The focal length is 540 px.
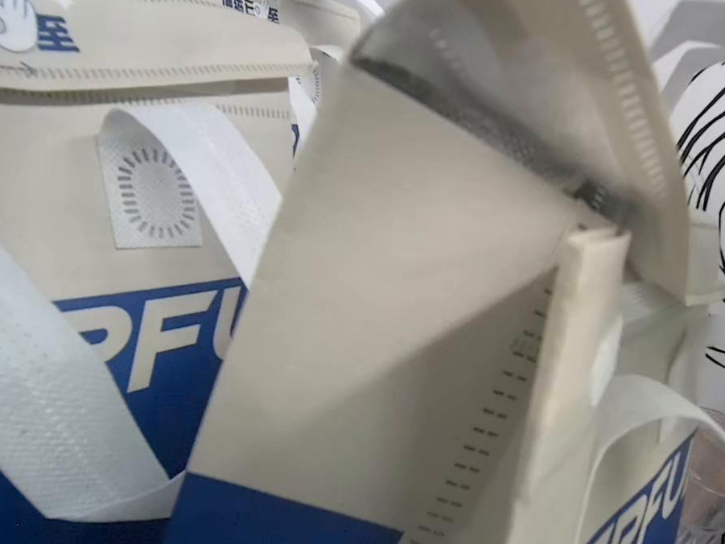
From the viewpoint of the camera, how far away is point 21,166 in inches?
7.28

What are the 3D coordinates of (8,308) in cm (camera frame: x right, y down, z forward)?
(-7.3, 0.9, 14.2)

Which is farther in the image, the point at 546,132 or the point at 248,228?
the point at 248,228

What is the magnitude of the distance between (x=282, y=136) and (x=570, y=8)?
6.94 inches

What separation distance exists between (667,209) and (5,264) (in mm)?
141

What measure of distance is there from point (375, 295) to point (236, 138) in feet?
0.390

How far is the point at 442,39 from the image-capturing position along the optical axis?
76 millimetres

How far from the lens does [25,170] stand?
7.31 inches

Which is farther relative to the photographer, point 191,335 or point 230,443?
point 191,335

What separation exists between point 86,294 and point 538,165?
6.12 inches

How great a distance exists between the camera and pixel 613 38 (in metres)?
0.066

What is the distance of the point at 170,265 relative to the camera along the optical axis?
0.210 metres

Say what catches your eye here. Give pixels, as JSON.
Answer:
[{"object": "clear cup", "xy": [714, 486]}]

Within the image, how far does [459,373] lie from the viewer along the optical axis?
90 mm

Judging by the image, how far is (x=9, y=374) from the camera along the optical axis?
141mm

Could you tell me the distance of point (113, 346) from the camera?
0.198 m

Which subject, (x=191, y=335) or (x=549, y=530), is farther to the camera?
(x=191, y=335)

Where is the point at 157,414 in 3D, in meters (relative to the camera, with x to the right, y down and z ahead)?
(-0.067, 0.048, 0.208)
